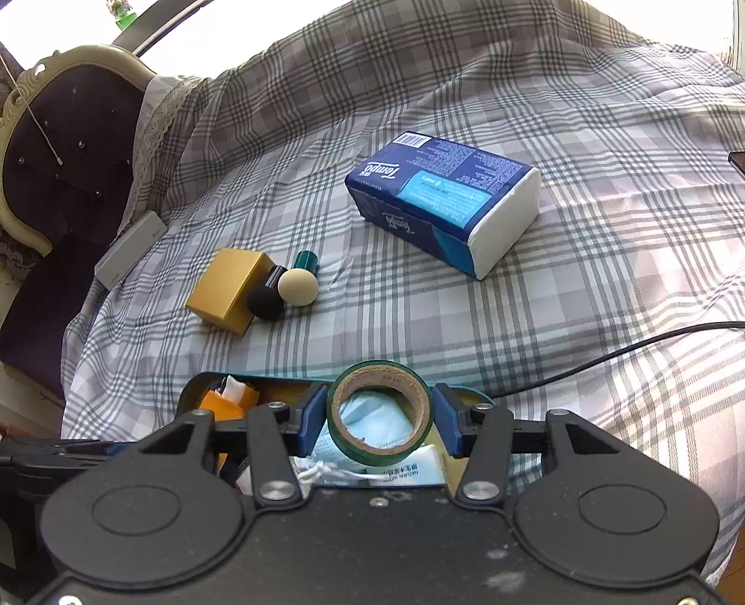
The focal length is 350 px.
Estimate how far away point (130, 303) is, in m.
0.483
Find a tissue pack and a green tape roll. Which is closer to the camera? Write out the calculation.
Tissue pack: at (461, 202), depth ≈ 25.4 cm
Green tape roll: at (396, 377), depth ≈ 13.6 cm
Comparison: 13.6 < 25.4
Closer: green tape roll
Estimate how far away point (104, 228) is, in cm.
60.4
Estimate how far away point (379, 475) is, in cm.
21.6
